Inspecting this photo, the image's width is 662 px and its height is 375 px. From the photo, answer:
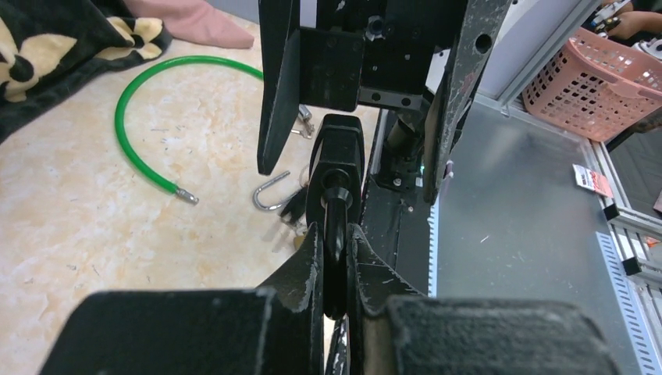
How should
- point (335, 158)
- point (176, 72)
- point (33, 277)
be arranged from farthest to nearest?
1. point (176, 72)
2. point (33, 277)
3. point (335, 158)

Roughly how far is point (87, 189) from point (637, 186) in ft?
9.40

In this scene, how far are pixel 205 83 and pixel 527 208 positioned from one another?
0.64 m

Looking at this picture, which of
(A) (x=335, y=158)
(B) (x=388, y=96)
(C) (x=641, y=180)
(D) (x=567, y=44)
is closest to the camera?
(A) (x=335, y=158)

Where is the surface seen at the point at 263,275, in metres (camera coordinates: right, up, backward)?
(-0.094, -0.113, -0.432)

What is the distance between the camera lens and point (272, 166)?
0.18m

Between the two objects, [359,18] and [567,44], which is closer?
[359,18]

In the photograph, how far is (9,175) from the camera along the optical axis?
0.41m

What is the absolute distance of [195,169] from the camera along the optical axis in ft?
1.61

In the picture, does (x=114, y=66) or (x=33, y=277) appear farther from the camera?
(x=114, y=66)

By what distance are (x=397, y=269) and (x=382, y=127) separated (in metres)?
0.29

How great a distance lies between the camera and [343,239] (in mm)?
123

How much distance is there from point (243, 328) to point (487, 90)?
0.92 meters

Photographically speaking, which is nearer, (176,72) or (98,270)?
(98,270)

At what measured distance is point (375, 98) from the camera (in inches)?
8.74

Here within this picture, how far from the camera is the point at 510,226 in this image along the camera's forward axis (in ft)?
1.97

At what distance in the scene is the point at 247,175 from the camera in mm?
512

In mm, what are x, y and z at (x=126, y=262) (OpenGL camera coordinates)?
(-249, -88, -395)

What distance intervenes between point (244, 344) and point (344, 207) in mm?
103

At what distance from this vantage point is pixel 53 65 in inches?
18.05

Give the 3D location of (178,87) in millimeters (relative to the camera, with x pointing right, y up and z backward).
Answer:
(-269, 170, -572)

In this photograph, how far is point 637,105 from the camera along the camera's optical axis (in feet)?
2.45

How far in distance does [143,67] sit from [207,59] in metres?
0.11
